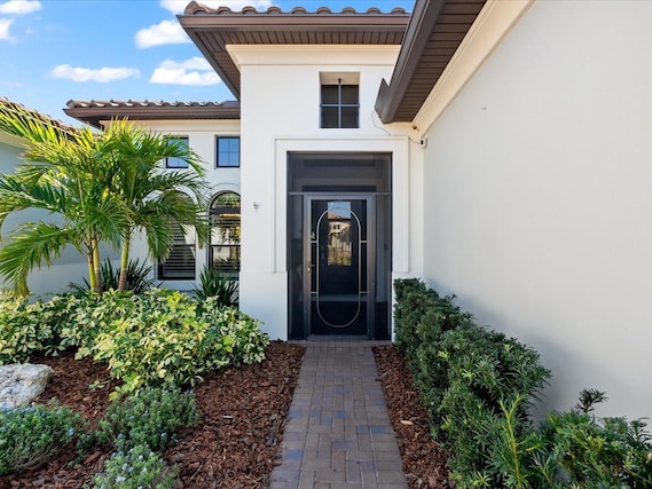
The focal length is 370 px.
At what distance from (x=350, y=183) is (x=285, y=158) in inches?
45.1

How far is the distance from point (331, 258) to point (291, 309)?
1.11 metres

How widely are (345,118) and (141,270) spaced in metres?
5.67

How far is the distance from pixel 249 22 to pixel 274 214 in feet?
9.21

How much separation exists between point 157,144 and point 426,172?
3946mm

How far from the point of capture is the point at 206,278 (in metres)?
7.03

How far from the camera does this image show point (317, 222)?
20.7ft

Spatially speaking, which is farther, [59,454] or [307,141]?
[307,141]

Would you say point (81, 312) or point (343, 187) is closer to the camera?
point (81, 312)

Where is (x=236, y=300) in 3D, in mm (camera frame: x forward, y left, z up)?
(7228, 1715, -1079)

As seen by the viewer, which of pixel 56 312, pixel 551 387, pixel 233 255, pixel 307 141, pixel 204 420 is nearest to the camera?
pixel 551 387

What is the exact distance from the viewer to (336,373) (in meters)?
4.83

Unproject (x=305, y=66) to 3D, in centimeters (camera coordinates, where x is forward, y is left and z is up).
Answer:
(611, 33, 290)

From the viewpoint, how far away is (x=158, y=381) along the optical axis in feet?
12.8

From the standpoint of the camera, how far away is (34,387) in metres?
3.93

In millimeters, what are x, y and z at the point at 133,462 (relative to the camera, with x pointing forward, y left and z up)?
(2401, 1219, -1381)

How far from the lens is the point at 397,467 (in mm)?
2799

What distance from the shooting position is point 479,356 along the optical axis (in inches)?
82.5

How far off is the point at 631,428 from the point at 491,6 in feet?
9.91

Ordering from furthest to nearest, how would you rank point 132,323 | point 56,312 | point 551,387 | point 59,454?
point 56,312 > point 132,323 > point 59,454 > point 551,387

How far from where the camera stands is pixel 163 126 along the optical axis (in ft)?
31.1

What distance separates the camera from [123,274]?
5.58 meters

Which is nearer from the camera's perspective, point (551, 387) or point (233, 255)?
point (551, 387)
